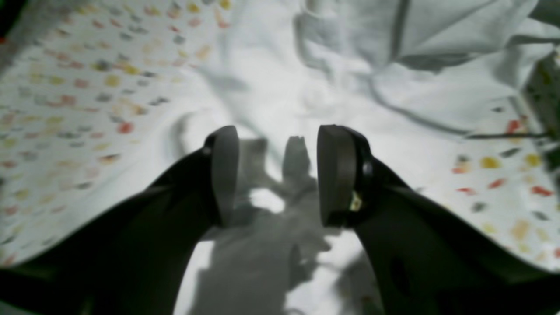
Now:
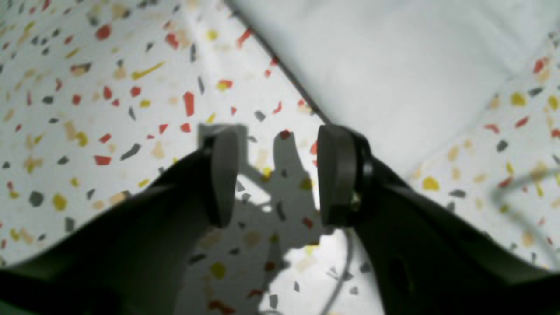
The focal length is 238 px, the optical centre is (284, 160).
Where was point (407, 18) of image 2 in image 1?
[386, 96]
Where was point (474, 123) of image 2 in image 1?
[453, 189]
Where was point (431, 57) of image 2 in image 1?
[409, 129]
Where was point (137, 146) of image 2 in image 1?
hidden
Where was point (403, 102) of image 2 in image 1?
hidden
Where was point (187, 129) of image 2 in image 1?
hidden
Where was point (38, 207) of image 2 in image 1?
hidden
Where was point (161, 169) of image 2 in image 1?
hidden
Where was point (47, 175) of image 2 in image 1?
hidden
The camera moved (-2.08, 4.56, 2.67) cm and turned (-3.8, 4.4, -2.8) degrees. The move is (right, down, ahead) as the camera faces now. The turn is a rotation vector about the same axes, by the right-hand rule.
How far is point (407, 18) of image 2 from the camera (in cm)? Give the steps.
Same point in image 1: (386, 96)
Lens distortion: small
With the camera's turn undone = (386, 96) rotated by (3.8, -4.4, 2.8) degrees = (370, 86)
Disparity in y = 86 - 18 = 68 px
Pixels from centre = 86 - 160 = -74 px
Depth = (focal length * move down - pixels from centre * move ahead) / disparity = (238 * 4.56 - (-74) * 2.67) / 68 = (1085.28 - (-197.58)) / 68 = 1282.86 / 68 = 18.9 cm
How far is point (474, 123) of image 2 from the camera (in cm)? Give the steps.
Same point in image 1: (453, 189)
Lens distortion: small
With the camera's turn undone = (453, 189) rotated by (3.8, -4.4, 2.8) degrees = (425, 179)
Disparity in y = 179 - 123 = 56 px
Pixels from centre = 179 - 160 = 19 px
Depth = (focal length * move down - pixels from centre * move ahead) / disparity = (238 * 4.56 - 19 * 2.67) / 56 = (1085.28 - 50.73) / 56 = 1034.55 / 56 = 18.5 cm
